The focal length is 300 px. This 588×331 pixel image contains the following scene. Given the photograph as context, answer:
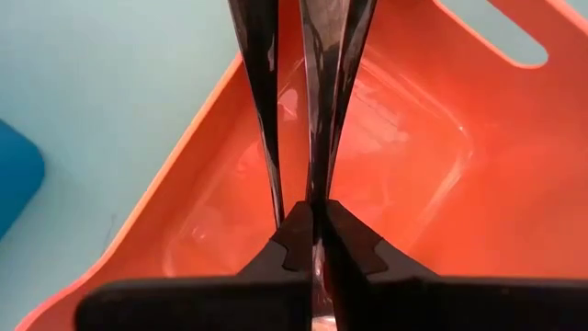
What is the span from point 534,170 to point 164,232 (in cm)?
18.6

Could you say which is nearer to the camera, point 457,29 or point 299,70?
point 457,29

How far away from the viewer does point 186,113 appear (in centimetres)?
16.6

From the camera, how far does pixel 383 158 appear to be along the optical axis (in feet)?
0.540

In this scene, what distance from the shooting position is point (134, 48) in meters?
0.161

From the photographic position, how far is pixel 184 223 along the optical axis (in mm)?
167

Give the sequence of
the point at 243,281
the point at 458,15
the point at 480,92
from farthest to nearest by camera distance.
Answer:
the point at 458,15
the point at 480,92
the point at 243,281

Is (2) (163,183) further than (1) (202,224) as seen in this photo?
No

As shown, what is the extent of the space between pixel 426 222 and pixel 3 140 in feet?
0.732

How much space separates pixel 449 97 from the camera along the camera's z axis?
15.6cm

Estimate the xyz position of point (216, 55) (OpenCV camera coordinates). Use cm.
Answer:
(-4.2, -5.9, 16.2)

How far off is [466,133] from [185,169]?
148 mm

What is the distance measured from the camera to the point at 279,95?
0.531 ft

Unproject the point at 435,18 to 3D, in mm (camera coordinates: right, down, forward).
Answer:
(58, -59, 121)

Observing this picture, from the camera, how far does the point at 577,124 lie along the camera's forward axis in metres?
0.112

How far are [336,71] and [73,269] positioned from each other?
192 millimetres

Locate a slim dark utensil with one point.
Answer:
[316,139]

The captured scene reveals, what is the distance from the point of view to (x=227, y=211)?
0.548 feet
